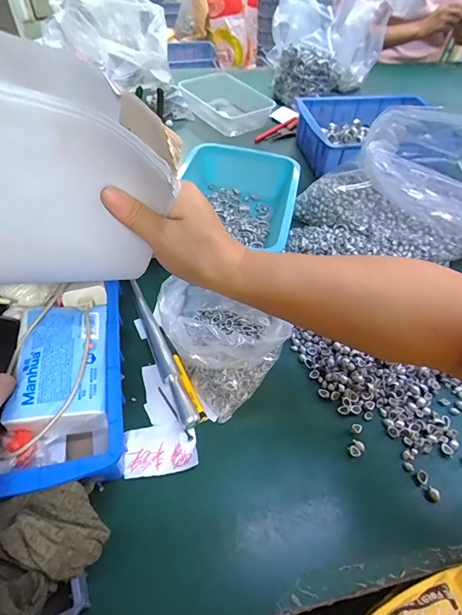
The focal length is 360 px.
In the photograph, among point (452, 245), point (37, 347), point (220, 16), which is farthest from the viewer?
point (220, 16)

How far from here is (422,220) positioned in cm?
53.4

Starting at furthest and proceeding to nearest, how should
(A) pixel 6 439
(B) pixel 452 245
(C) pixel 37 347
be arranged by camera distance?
(B) pixel 452 245 > (C) pixel 37 347 > (A) pixel 6 439

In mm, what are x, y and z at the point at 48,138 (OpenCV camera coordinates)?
(-111, -104, 219)

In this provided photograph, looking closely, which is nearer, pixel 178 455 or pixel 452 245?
pixel 178 455

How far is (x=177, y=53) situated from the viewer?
2.423 m

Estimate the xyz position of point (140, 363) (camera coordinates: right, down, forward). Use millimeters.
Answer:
(-112, 69, 443)

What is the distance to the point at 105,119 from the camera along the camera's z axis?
21.6 cm

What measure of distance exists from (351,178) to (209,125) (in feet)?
1.293

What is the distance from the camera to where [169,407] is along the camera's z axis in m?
0.409

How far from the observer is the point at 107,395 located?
33.3cm

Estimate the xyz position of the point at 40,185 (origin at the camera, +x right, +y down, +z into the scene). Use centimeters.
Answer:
(-12.7, -8.1, 23.8)

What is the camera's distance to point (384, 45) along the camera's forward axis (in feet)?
2.967

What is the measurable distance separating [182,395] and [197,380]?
0.028 m

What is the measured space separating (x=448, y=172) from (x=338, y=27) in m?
0.497

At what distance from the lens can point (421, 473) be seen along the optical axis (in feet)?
1.221

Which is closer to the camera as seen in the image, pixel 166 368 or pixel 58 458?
pixel 58 458

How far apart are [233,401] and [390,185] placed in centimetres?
37.4

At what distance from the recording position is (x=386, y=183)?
1.672 feet

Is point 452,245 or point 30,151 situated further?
point 452,245

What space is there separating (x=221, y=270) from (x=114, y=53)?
0.746 metres

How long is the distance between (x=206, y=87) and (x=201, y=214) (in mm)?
794

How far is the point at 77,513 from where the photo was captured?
0.281 meters
